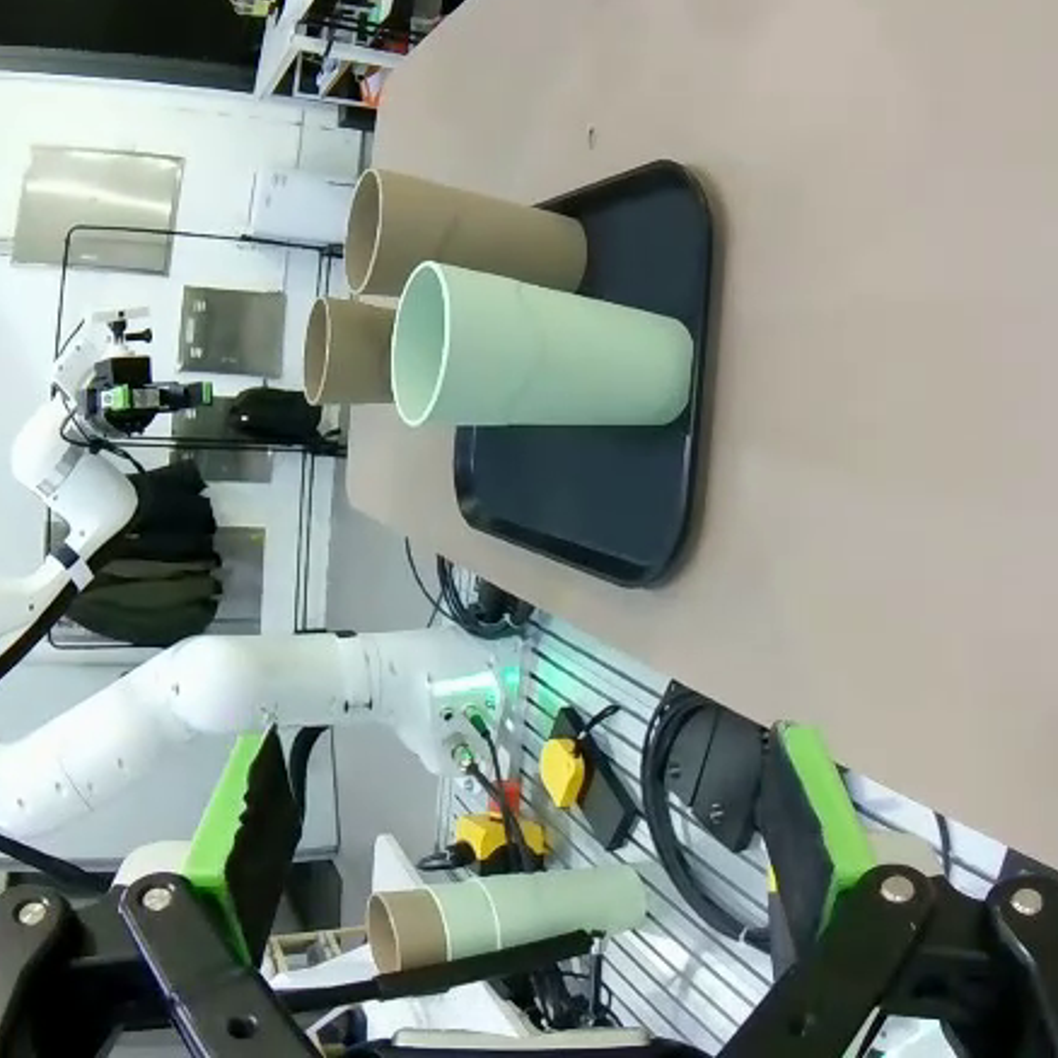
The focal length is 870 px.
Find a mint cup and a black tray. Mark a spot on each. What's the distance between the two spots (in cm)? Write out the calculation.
Mint cup: at (491, 351), depth ~ 42.5 cm
Black tray: at (588, 496), depth ~ 60.1 cm
Offset across the image ~ 9.4 cm
Depth offset = 60.1 - 42.5 = 17.6 cm
Total distance = sqrt(offset across the image**2 + depth offset**2) = sqrt(9.4**2 + 17.6**2) = 20.0 cm
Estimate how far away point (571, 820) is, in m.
0.89
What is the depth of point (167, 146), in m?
3.88
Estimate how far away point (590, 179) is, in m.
0.61
